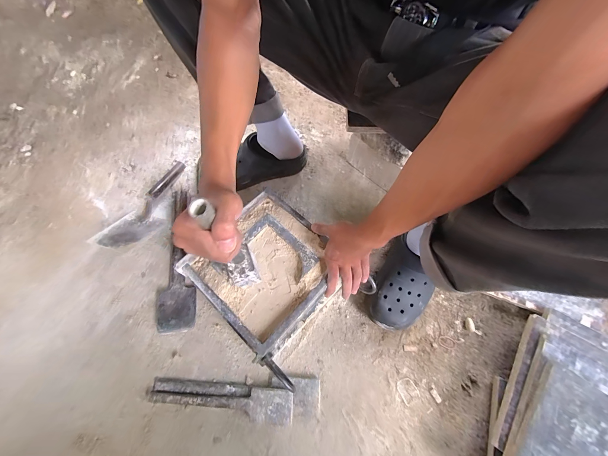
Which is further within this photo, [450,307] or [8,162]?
[8,162]

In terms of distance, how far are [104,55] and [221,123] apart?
41.20 inches

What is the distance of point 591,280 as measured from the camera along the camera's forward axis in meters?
0.18

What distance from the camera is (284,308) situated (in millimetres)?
461

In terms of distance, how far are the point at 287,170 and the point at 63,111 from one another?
0.79 m

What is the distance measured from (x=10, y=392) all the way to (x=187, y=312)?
0.36 meters

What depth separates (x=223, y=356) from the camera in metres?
0.54

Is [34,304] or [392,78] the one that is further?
[34,304]

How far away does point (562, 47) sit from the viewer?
140mm

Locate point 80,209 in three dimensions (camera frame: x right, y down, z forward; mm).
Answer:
(-577, -48, 670)

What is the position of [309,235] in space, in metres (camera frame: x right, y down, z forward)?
(0.011, 0.015, 0.507)

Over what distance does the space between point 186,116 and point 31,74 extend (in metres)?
0.68

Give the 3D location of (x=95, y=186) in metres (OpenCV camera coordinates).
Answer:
(-0.560, -0.111, 0.696)

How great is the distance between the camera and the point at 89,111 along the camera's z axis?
2.766ft

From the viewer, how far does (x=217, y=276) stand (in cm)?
46.9

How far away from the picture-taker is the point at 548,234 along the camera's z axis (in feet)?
0.62

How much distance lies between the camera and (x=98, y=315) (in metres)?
0.57

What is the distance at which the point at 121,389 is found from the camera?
0.52 metres

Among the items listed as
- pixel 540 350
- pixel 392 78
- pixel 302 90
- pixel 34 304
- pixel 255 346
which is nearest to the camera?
pixel 392 78

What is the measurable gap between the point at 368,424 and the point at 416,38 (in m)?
0.63

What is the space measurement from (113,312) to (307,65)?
0.64 meters

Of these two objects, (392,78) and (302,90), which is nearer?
(392,78)

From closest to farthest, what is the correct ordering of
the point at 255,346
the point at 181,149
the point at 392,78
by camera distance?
the point at 392,78 < the point at 255,346 < the point at 181,149
